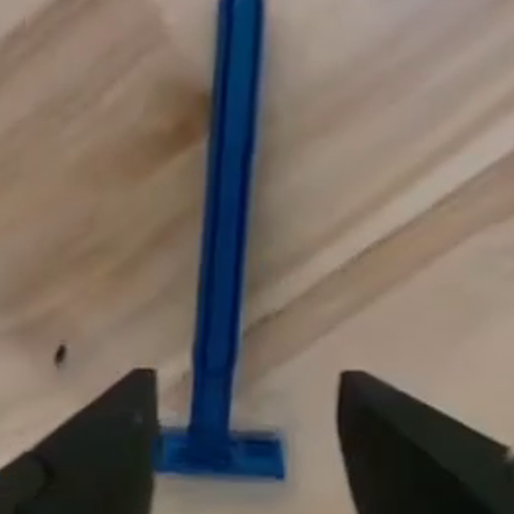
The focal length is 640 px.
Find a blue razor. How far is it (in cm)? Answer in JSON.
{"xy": [227, 210], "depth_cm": 13.9}
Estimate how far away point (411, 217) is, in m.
0.153
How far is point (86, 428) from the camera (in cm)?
8.0
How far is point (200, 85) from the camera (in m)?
0.144
